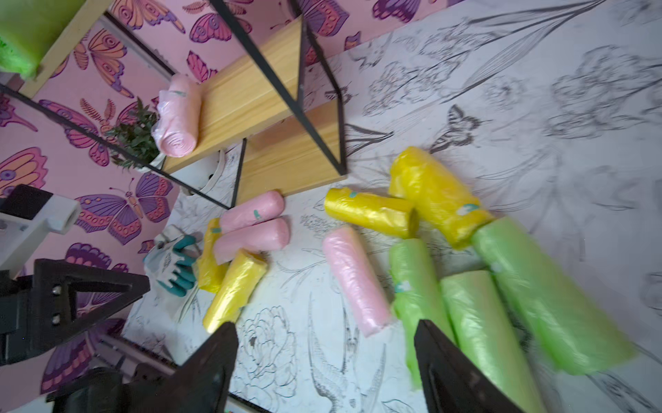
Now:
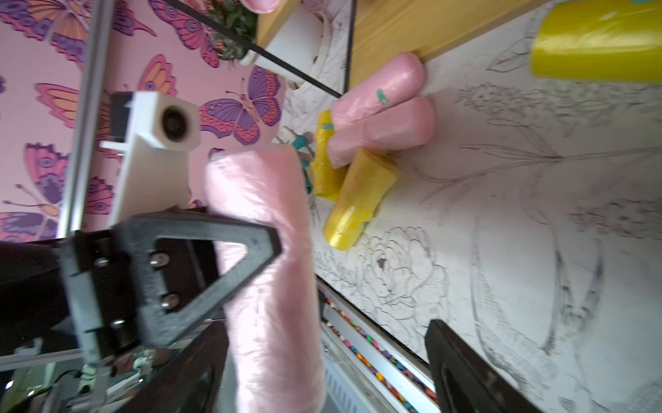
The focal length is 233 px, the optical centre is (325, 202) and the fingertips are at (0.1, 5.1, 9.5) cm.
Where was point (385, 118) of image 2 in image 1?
[258, 229]
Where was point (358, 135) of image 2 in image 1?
[239, 239]
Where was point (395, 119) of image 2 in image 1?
[265, 230]
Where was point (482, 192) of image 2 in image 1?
[312, 277]
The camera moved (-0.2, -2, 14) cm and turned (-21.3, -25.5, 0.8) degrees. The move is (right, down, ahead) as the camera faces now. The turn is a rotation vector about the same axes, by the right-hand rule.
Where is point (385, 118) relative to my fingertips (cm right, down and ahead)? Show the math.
Match in image 1: (258, 229)
Lens distortion: small, but non-square pixels can throw off triangulation
Depth by eye ~ 28.4 cm
Right of the camera ~ 7.4 cm
Down from the camera ~ -9.6 cm
From the fingertips = (right, down, depth) - fingertips = (7.4, -9.6, 28.4) - (0.1, 5.1, 9.5) = (7.3, -14.7, 18.9) cm
Between the fingers? no
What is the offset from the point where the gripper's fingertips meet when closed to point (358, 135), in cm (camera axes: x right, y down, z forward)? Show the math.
Match in image 1: (239, 239)
Lens distortion: small, but non-square pixels can throw off triangulation
Depth by eye ~ 31.3 cm
Right of the camera ~ 4.5 cm
Down from the camera ~ -8.4 cm
From the fingertips = (right, down, depth) - fingertips = (4.5, -8.4, 31.3) - (0.1, 5.1, 9.5) = (4.4, -13.5, 21.8) cm
Between the fingers? no
